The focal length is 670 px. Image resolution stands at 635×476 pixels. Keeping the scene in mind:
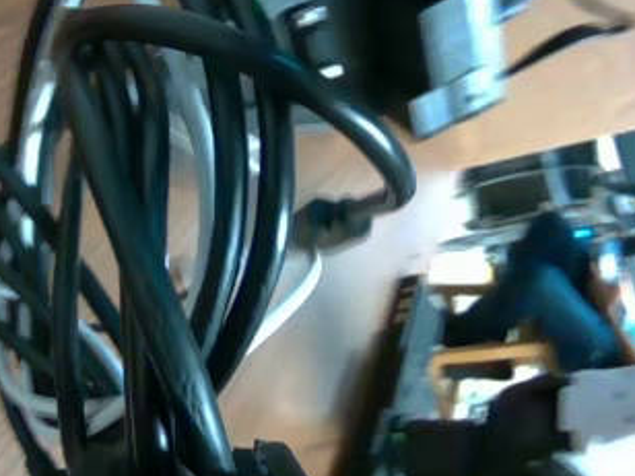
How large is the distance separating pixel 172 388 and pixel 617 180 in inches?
110.50

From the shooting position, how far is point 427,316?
68.6 cm

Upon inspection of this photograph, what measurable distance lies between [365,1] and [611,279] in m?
2.013

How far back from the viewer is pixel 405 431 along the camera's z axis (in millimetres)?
538

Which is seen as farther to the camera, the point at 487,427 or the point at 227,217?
the point at 487,427

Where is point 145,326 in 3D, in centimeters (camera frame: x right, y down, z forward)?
(-2.1, 1.1, 8.0)

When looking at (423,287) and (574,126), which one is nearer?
(423,287)

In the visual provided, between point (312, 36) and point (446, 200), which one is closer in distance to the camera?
point (312, 36)

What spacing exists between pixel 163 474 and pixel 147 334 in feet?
0.057

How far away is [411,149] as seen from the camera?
804mm

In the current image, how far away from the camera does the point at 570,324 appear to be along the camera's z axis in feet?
6.055

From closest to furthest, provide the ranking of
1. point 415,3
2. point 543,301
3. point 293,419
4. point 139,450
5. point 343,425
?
point 139,450, point 415,3, point 293,419, point 343,425, point 543,301

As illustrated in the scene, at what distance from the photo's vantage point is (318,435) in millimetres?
498

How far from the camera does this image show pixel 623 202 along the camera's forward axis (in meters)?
2.556

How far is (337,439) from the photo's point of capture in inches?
20.59

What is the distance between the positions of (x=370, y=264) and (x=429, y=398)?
5.14 inches

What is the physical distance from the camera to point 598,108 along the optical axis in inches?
36.51

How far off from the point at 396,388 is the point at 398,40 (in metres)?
0.408

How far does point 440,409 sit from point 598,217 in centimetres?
213.1

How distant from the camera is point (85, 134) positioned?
0.085 m

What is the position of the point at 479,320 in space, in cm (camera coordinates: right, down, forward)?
(42.6, 22.5, 193.2)

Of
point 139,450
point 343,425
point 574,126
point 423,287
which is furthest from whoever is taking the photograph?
point 574,126

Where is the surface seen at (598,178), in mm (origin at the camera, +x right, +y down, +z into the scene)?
(1013, -219, 2703)
